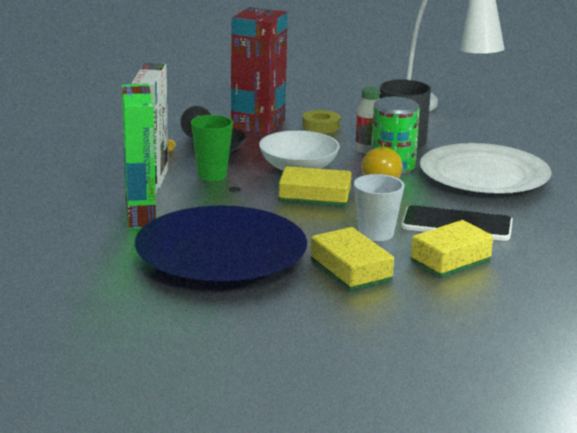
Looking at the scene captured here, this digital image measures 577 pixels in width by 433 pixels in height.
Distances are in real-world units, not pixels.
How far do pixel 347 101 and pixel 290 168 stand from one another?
42.8cm

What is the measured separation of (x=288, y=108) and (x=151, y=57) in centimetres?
40.7

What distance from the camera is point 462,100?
2319mm

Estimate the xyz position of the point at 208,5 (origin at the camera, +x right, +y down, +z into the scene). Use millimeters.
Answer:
(-189, -499, 2895)

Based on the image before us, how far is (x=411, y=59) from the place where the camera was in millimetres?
2244

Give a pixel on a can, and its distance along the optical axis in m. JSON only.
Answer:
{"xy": [397, 128], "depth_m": 1.942}

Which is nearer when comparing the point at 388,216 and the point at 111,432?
the point at 111,432

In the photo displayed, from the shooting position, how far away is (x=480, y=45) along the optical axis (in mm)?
2019

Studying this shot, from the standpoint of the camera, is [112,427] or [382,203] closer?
[112,427]

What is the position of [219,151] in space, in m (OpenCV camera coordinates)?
(-0.108, -0.102, 1.913)

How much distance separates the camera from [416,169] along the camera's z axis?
2.003 m

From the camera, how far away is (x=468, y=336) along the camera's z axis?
4.965 feet

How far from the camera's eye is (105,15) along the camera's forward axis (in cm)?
279.5

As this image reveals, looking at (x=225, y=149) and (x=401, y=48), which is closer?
(x=225, y=149)

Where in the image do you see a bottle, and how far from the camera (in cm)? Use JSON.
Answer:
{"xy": [365, 119], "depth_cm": 203.6}

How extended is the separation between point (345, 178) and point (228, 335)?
1.504ft

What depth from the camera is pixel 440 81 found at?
2419 mm

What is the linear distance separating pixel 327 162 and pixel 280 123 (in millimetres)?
247

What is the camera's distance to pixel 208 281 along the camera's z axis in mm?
1627
